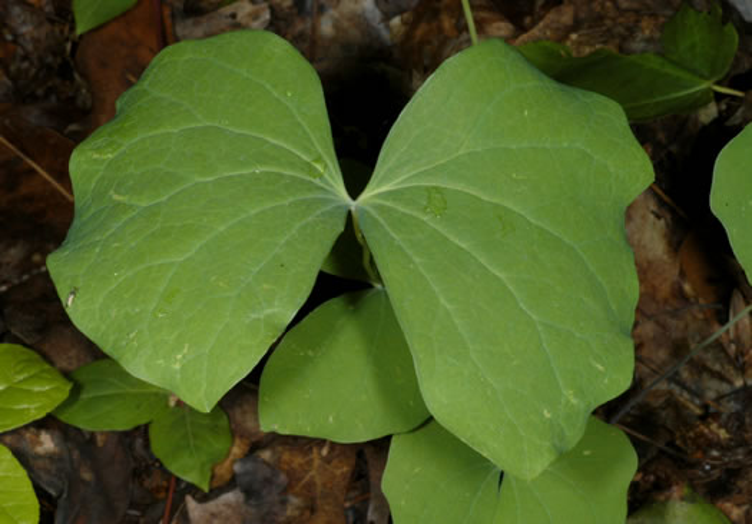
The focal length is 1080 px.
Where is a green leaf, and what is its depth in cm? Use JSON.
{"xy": [510, 251], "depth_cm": 27.6}
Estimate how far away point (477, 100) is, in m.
0.287
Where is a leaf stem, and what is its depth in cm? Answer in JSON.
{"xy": [365, 252], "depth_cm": 31.8}
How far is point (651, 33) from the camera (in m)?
0.423
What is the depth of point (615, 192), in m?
0.290
